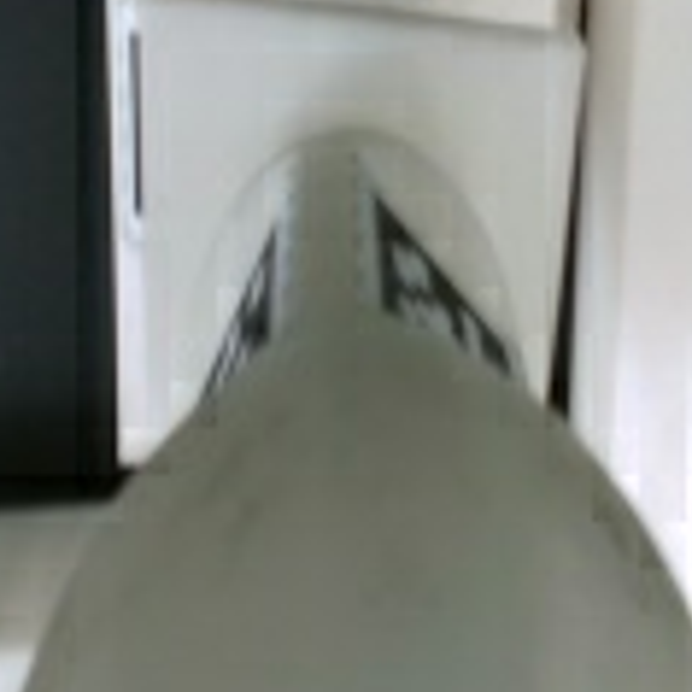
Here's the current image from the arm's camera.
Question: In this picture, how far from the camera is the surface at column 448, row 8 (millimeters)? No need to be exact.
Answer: about 156 mm

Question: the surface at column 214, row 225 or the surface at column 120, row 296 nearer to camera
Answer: the surface at column 214, row 225

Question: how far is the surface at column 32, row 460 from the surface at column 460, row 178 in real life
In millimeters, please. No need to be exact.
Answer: about 118 mm

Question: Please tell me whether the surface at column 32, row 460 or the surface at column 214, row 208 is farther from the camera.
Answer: the surface at column 32, row 460

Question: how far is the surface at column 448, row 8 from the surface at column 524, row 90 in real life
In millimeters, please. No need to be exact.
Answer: about 39 mm

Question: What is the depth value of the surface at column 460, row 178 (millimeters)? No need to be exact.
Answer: about 122 mm

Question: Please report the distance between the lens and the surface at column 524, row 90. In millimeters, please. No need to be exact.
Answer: about 120 mm

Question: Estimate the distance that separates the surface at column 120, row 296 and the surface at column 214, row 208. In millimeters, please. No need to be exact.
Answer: about 67 mm

